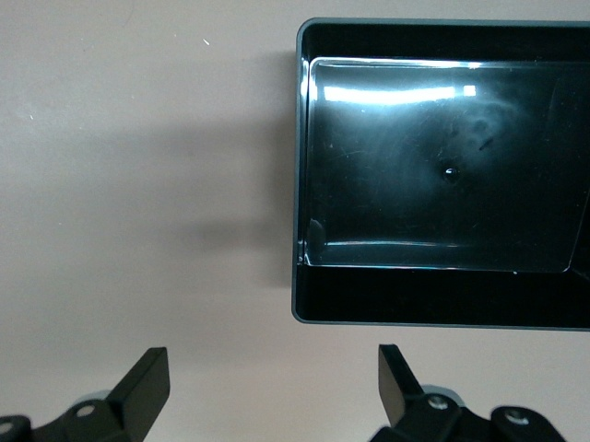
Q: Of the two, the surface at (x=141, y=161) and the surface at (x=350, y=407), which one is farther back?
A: The farther one is the surface at (x=350, y=407).
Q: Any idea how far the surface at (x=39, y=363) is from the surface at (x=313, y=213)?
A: That's roughly 40.1 cm.
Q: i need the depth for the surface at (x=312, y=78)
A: That's 34.3 cm.
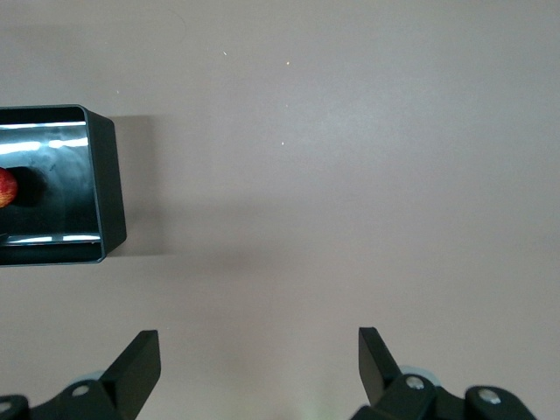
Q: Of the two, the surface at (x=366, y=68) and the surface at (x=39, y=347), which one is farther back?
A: The farther one is the surface at (x=39, y=347).
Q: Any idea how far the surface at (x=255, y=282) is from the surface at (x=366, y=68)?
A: That's roughly 42.3 cm.
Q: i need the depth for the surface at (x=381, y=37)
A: That's 56.1 cm.
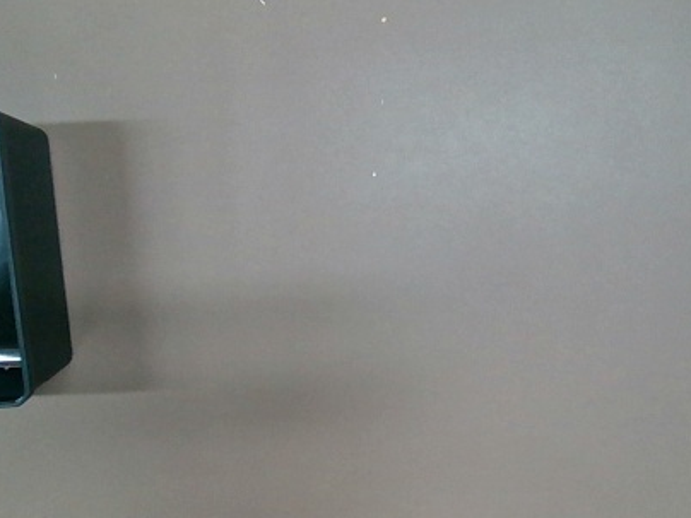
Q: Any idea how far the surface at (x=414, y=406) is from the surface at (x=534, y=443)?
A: That's roughly 12.1 cm.
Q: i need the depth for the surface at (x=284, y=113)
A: That's 60.3 cm.
